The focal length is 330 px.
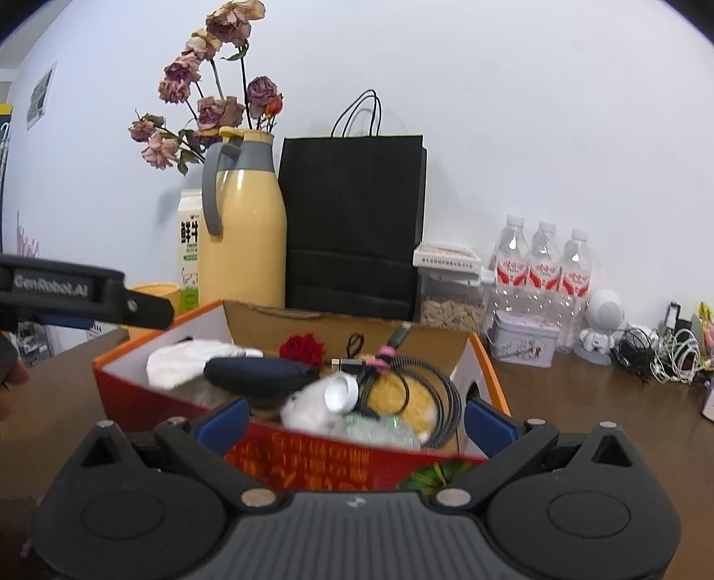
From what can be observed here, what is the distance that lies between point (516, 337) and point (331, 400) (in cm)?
34.0

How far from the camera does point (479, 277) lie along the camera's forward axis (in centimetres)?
44.5

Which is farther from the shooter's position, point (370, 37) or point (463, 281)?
point (370, 37)

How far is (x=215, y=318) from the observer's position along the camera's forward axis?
1.323 ft

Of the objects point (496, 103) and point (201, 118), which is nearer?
point (201, 118)

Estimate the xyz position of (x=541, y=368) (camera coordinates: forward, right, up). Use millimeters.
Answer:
(458, 288, -73)

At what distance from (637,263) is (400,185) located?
19.81 inches

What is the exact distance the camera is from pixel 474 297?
47.6cm

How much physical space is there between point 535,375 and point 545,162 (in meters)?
0.39

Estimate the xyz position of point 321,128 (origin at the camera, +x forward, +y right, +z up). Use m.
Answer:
(0.587, -0.071, 0.389)

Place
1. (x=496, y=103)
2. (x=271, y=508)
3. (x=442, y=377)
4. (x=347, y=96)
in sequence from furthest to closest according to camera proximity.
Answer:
(x=347, y=96) > (x=496, y=103) > (x=442, y=377) > (x=271, y=508)

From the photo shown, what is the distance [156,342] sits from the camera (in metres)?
0.30

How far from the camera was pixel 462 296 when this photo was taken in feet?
1.59

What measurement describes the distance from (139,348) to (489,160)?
60.8 cm

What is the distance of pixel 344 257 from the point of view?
53.4 cm

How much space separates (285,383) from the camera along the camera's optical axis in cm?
25.5

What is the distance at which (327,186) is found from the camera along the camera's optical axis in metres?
0.52

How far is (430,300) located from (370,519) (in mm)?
467

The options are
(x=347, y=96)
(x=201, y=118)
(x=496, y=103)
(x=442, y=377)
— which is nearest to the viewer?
(x=442, y=377)

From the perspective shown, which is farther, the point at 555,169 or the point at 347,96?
the point at 347,96

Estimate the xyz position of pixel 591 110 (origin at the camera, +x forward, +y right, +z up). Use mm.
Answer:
(422, 455, 409)

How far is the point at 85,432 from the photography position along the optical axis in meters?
0.22

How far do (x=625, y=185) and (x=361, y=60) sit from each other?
1.911 ft
